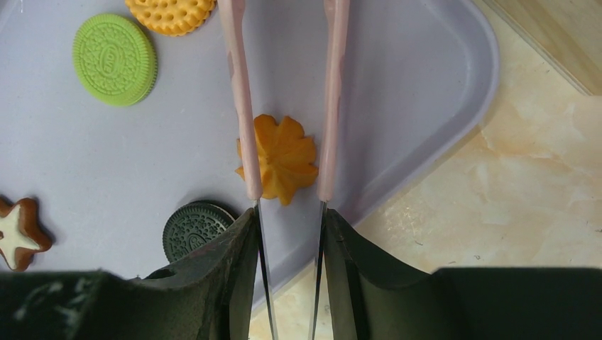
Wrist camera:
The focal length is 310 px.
[request] If the black round were shoved sideways into the star cookie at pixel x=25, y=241, which side of the black round would take the hit, left or right, as the camera sees it?
[reply] Left.
[request] Relative to the gripper in the camera image, which side does the black round leave unoccupied, right or left?
[reply] Right.
[request] With respect to the star cookie, does a rightward slide of the gripper in the camera image move it toward it or away from it?
[reply] Away from it.
